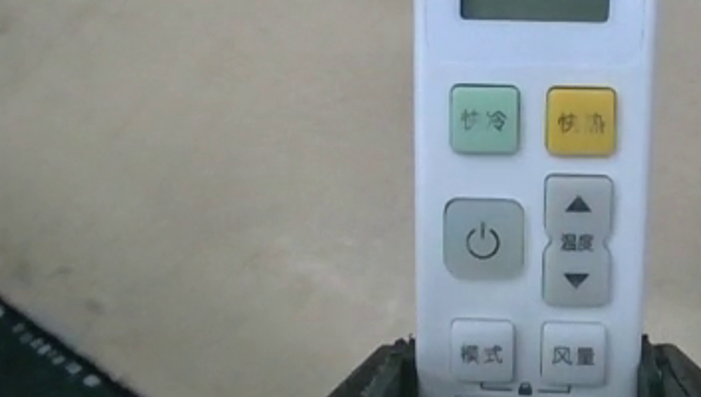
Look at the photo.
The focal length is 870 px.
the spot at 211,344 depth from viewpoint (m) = 0.326
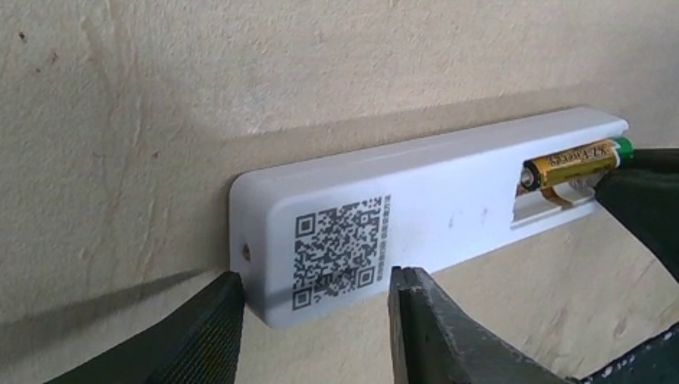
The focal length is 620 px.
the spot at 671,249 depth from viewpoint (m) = 0.202
